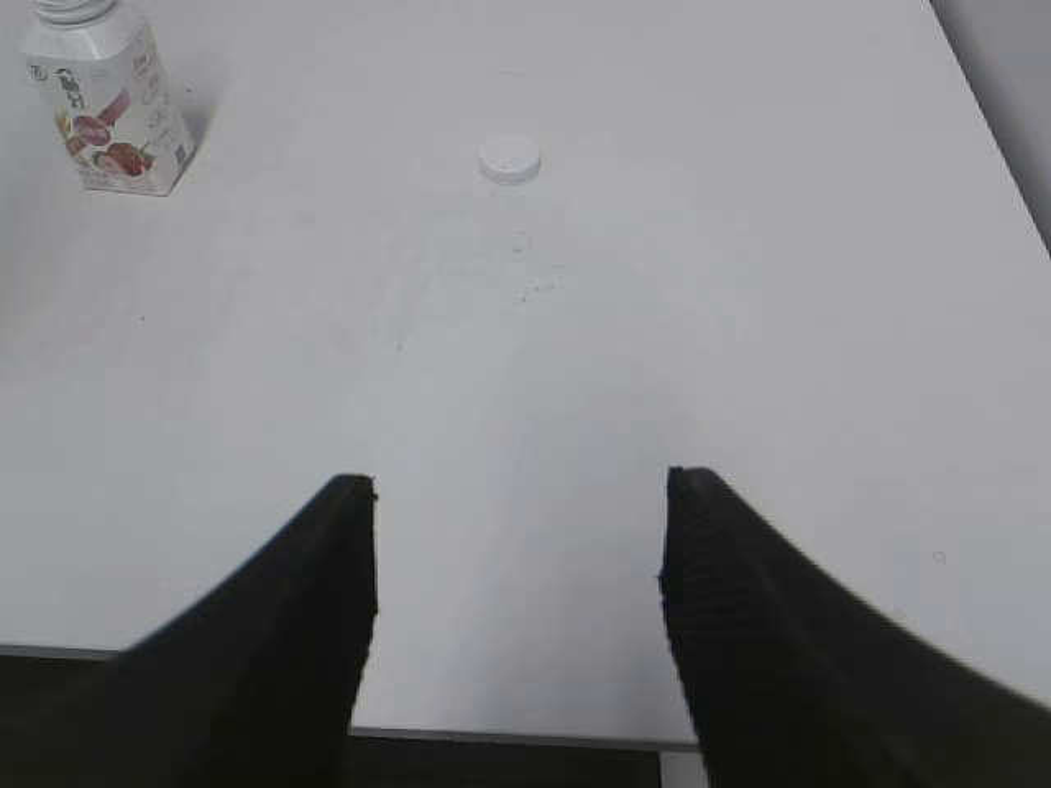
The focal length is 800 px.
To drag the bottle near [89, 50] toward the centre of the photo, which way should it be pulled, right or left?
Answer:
right
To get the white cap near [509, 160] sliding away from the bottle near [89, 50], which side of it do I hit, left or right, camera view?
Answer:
left
